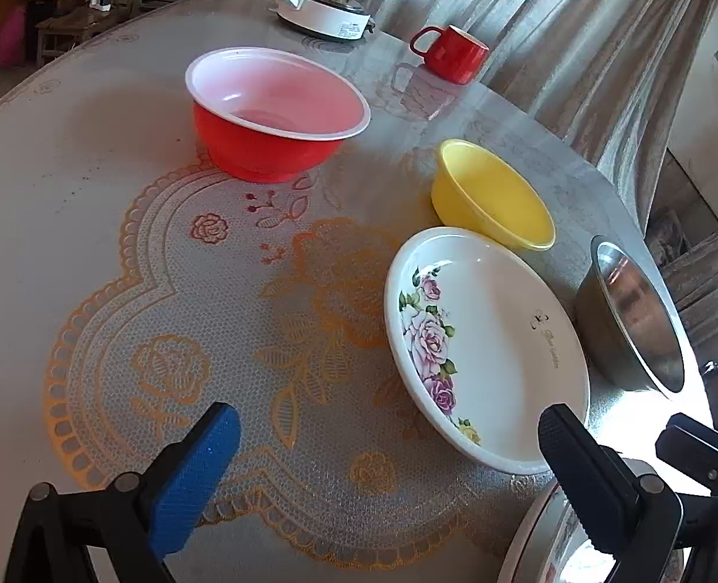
### Compare the depth of the point at x=122, y=134 and the yellow bowl at x=491, y=195. Which is farther?
A: the point at x=122, y=134
B: the yellow bowl at x=491, y=195
B

### What's the 3D distance the white rose plate at x=485, y=348 to the red mug at x=450, y=55?
A: 0.306 meters
B: 0.796 meters
C: 0.494 meters
C

### From this vantage point, how far off is the point at x=430, y=10?
A: 1.803 meters
B: 1.197 meters
B

### Is the red mug at x=450, y=55 less than 0.21 meters from the camera?
A: Yes
B: No
B

### Q: distance between the point at x=427, y=560 and the yellow bowl at x=491, y=195?
A: 0.075 meters
B: 0.280 meters
C: 0.116 meters
D: 0.180 meters
B

### Which is further into the scene, the steel bowl at x=632, y=319 or the white rose plate at x=485, y=348?
A: the steel bowl
B: the white rose plate
A

### For the point at x=656, y=135 and the point at x=352, y=527, which is farther from the camera?
A: the point at x=656, y=135
B: the point at x=352, y=527
A

### From where this photo was taken, how far away is the point at x=361, y=255?
A: 0.207 meters
B: 0.359 meters
C: 0.623 meters
A

